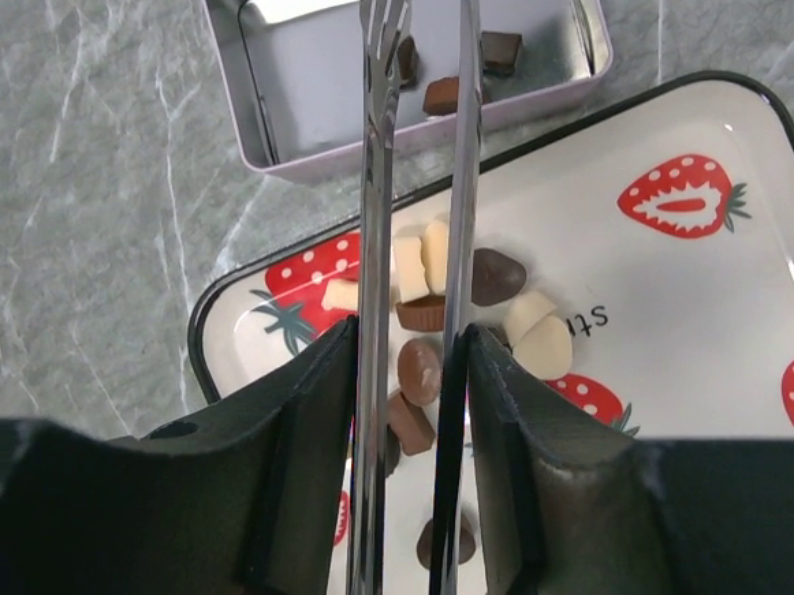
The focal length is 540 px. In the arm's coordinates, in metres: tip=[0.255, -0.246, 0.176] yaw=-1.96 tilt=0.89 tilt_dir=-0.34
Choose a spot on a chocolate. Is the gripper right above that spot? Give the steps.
Chocolate: pixel (498, 274)
Where the gripper would land: (441, 305)
Offset right in the picture ≈ 0.030 m
Offset up in the picture ≈ 0.017 m
Picture right, in the arm's axes = (cos(yaw), sin(yaw)) = (cos(-1.96), sin(-1.96)) = (-0.379, -0.925)
Picture up, in the arm's axes = (-sin(yaw), cos(yaw)) = (0.925, -0.379)
Move = offset right * picture right + offset up * picture up = 0.030 * (-0.379, -0.925) + 0.017 * (0.925, -0.379) = (0.004, -0.034) m
Goal = tip + move = (0.255, -0.246) + (0.004, -0.034) = (0.259, -0.280) m
Length of the move = sqrt(0.004^2 + (-0.034)^2) = 0.034 m
Lined up (within 0.02 m)? 0.034 >= 0.02, so no
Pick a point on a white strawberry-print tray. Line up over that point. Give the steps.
White strawberry-print tray: pixel (671, 223)
Where the gripper would land: (441, 305)
Offset right in the picture ≈ 0.126 m
Offset up in the picture ≈ 0.046 m
Picture right, in the arm's axes = (cos(yaw), sin(yaw)) = (cos(-1.96), sin(-1.96)) = (-0.379, -0.925)
Picture up, in the arm's axes = (-sin(yaw), cos(yaw)) = (0.925, -0.379)
Move = offset right * picture right + offset up * picture up = 0.126 * (-0.379, -0.925) + 0.046 * (0.925, -0.379) = (-0.005, -0.134) m
Goal = tip + move = (0.255, -0.246) + (-0.005, -0.134) = (0.250, -0.380) m
Length of the move = sqrt((-0.005)^2 + (-0.134)^2) = 0.134 m
Lined up before moving (within 0.02 m)? 0.134 >= 0.02, so no
